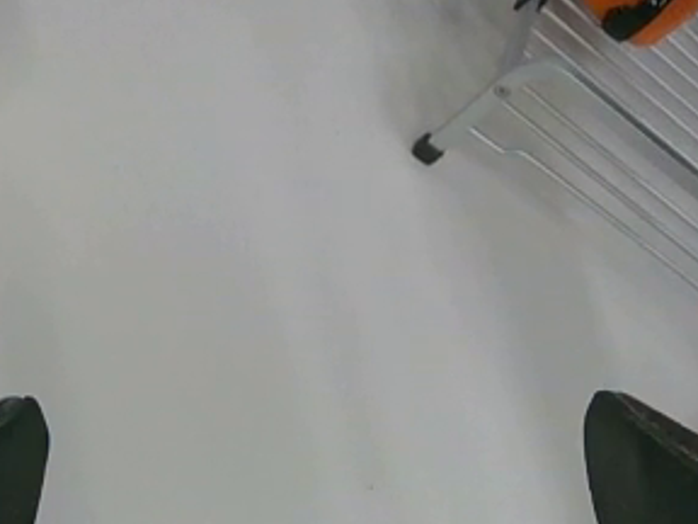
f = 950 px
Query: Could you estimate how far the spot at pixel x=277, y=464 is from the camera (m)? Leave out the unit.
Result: 0.41
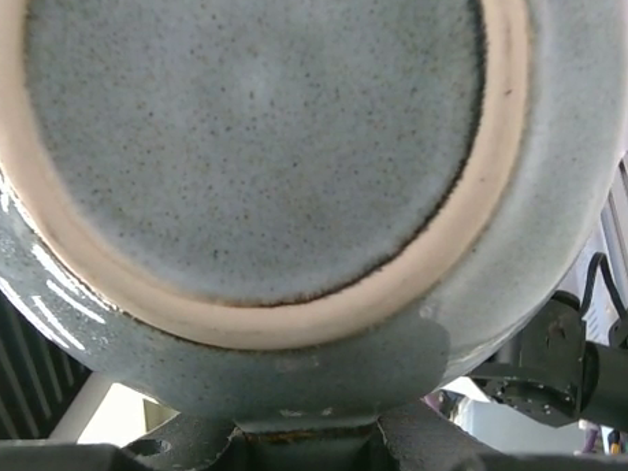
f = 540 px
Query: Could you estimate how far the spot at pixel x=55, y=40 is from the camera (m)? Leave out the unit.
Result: 0.06
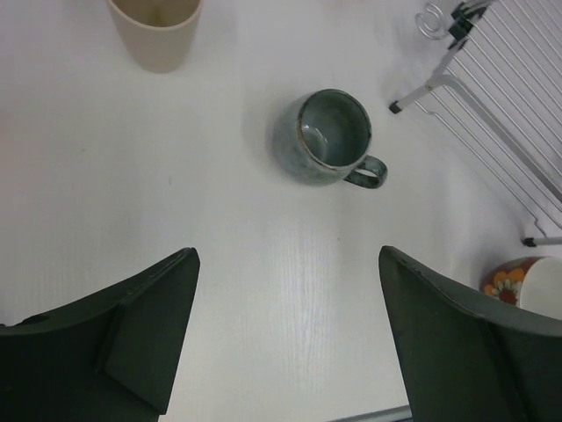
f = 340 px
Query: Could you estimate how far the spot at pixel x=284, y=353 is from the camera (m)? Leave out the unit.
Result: 0.38
